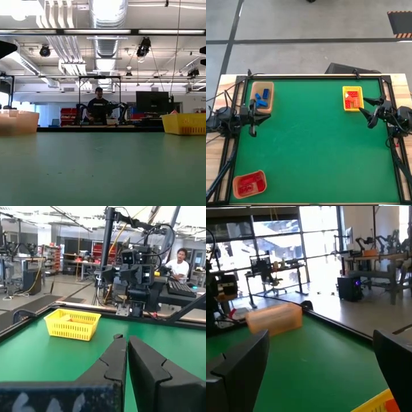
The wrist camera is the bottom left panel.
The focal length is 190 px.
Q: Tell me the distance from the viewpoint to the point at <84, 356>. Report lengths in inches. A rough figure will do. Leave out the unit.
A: 20
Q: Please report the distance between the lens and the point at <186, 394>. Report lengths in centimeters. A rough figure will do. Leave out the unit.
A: 4
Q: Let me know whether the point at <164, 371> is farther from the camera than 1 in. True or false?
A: True
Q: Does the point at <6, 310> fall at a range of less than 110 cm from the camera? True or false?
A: False
